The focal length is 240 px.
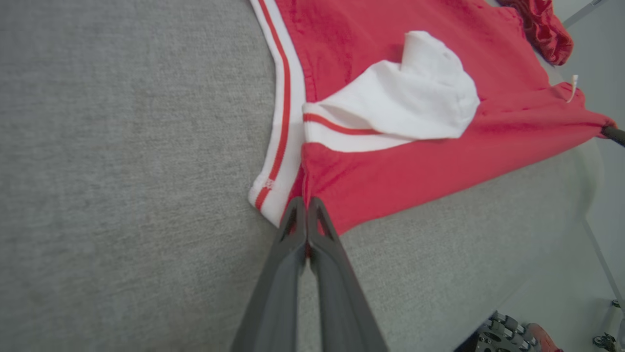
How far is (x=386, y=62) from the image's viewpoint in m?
0.15

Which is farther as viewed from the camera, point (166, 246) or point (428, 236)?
point (428, 236)

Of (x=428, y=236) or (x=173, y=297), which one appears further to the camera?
(x=428, y=236)

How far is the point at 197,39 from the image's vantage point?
0.12 meters

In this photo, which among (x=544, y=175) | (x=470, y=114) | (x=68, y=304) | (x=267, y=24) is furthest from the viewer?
(x=544, y=175)

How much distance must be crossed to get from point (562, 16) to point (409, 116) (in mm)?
1316

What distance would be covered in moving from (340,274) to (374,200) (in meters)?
0.07

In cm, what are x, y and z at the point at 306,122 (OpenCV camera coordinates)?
(-0.3, -3.3, 12.3)

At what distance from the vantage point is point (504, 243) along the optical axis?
0.19 meters

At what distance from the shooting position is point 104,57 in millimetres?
96

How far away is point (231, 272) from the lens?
98 millimetres

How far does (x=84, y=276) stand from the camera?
7.8 centimetres

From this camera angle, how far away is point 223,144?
107mm

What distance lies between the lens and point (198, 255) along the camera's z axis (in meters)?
0.09

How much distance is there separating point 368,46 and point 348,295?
0.16 metres

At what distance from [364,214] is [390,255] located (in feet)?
0.10

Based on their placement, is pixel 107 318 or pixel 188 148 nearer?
pixel 107 318

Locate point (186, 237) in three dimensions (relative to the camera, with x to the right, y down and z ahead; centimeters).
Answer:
(-5.0, 2.0, 9.4)

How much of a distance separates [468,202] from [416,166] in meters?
0.06

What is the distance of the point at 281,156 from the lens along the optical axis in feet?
0.38

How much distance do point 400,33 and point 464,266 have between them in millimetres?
182

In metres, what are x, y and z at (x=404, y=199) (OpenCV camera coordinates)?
(0.055, 0.007, 0.145)

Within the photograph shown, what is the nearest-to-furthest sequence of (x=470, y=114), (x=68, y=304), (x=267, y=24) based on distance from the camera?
(x=68, y=304) → (x=267, y=24) → (x=470, y=114)
